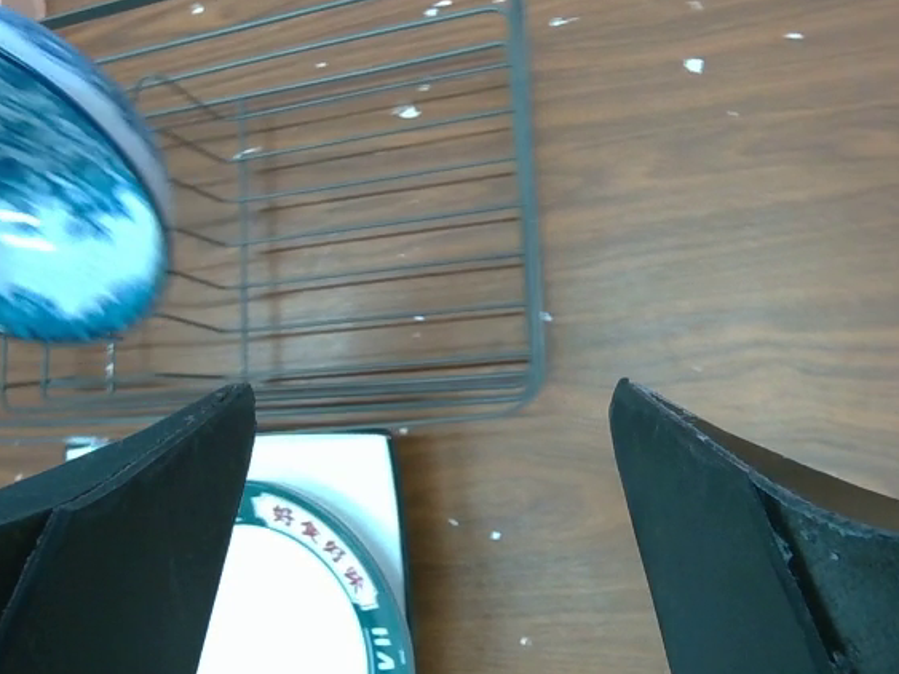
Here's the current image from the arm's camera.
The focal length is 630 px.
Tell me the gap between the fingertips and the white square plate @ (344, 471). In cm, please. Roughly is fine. 21
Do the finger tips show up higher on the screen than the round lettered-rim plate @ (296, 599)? yes
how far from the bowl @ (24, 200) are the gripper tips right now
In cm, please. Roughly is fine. 13
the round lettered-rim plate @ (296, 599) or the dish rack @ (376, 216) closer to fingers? round lettered-rim plate
